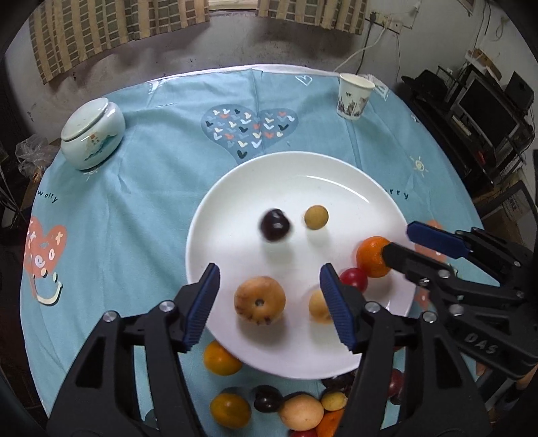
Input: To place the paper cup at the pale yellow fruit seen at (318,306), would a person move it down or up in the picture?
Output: down
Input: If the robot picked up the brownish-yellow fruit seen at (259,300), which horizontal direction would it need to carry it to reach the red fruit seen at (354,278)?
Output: right
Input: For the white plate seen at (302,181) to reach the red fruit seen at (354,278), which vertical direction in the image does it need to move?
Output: down
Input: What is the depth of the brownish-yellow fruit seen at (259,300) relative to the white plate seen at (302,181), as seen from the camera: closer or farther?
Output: closer
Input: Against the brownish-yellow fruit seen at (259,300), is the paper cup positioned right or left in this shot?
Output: right
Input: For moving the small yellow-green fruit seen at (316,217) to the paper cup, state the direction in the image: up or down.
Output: up
